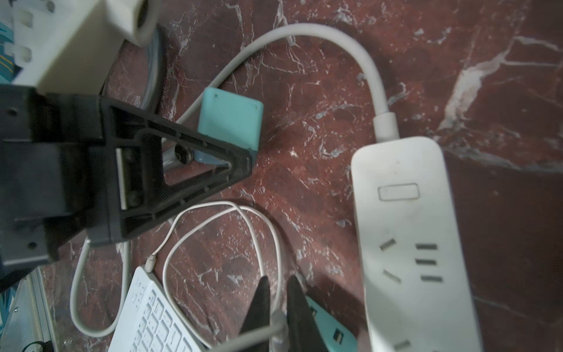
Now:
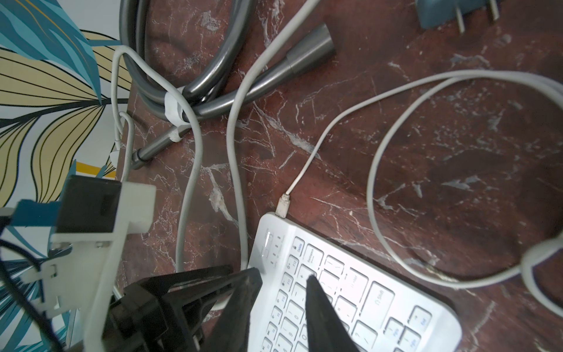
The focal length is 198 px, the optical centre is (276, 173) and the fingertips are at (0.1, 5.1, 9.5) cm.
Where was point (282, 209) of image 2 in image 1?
[148, 266]
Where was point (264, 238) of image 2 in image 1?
[135, 285]
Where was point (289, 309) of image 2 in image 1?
[140, 348]
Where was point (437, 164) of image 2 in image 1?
[226, 261]
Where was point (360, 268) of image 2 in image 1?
[179, 325]
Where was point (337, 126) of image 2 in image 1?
[187, 213]
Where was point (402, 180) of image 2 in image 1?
[211, 266]
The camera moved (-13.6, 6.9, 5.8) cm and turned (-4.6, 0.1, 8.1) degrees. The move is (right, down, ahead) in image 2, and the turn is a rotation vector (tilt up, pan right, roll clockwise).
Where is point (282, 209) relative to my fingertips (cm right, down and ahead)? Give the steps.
In image 1: (148, 266)
Lens distortion: small
With the camera's turn undone = (148, 266) rotated by (4.6, -0.1, -8.1) degrees = (165, 264)
Parallax in x = 165 - 282 = -117 px
Pixels from centre = 165 - 276 = -111 px
Depth = (focal length * move right - pixels from centre * move ahead) / parallax = (198 * (-13.6) - (-111) * 5.8) / (-117) = (-2692.8 - (-643.8)) / (-117) = -2049 / (-117) = 17.5 cm
Right of the camera ≈ 0.6 cm
Down from the camera ≈ 3.0 cm
Offset = (right, down, depth) - fingertips = (0.6, 3.0, 17.5) - (0.1, 5.1, 9.5) = (0.5, -2.1, 8.0) cm
Between the fingers? no
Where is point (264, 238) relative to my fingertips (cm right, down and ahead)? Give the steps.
In image 1: (135, 285)
Lens distortion: small
With the camera's turn undone = (135, 285) rotated by (4.6, -0.1, -8.1) degrees = (156, 283)
Parallax in x = 156 - 264 = -108 px
Pixels from centre = 156 - 276 = -120 px
Depth = (focal length * move right - pixels from centre * move ahead) / parallax = (198 * (-13.6) - (-120) * 5.8) / (-108) = (-2692.8 - (-696)) / (-108) = -1996.8 / (-108) = 18.5 cm
Right of the camera ≈ -1.1 cm
Down from the camera ≈ 5.6 cm
Offset = (right, down, depth) - fingertips = (-1.1, 5.6, 18.5) - (0.1, 5.1, 9.5) = (-1.2, 0.5, 9.0) cm
Between the fingers? no
